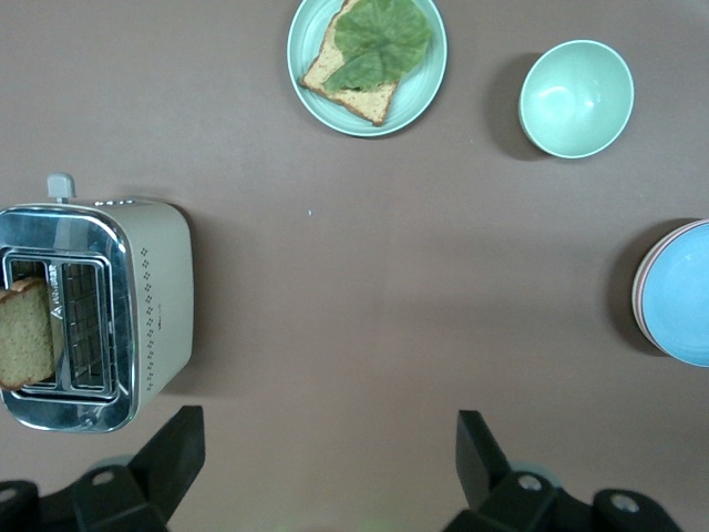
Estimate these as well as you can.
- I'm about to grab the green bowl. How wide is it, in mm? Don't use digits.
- one hundred thirty-three millimetres
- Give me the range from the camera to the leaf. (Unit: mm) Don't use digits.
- five hundred twenty-two millimetres
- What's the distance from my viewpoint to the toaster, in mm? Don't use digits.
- four hundred thirty millimetres
